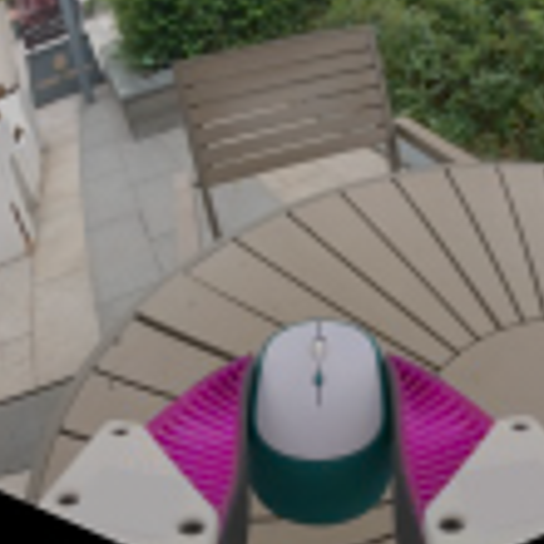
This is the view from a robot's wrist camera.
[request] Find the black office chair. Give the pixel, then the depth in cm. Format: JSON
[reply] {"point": null, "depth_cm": null}
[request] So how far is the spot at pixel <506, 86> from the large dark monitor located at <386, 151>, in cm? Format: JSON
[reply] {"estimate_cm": null}
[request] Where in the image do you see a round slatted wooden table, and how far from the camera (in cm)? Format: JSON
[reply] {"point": [437, 264], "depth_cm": 39.0}
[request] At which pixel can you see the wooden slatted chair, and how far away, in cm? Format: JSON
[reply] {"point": [289, 116], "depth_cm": 89.3}
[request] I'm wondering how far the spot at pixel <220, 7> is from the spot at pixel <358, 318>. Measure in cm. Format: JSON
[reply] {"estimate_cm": 302.2}
